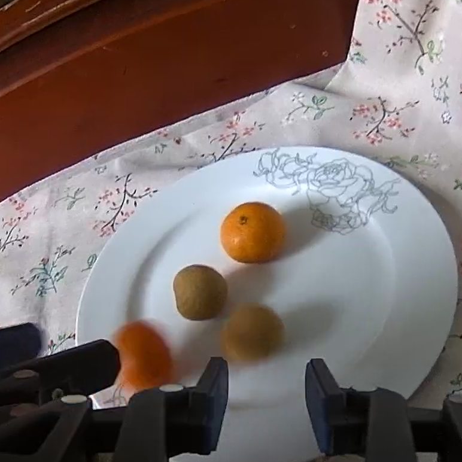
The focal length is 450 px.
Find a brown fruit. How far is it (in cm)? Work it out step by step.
Position in the image: (200, 286)
Endpoints: (200, 264), (200, 320)
Span in pixels = 320 - 264 = 56 px
True span: about 2.8 cm
Distance = focal length * true span / span in pixels = 450 * 2.8 / 56 = 22.5 cm
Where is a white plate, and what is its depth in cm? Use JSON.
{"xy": [362, 284], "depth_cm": 22.0}
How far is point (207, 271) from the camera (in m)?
0.222
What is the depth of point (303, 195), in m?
0.271
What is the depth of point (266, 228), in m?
0.232
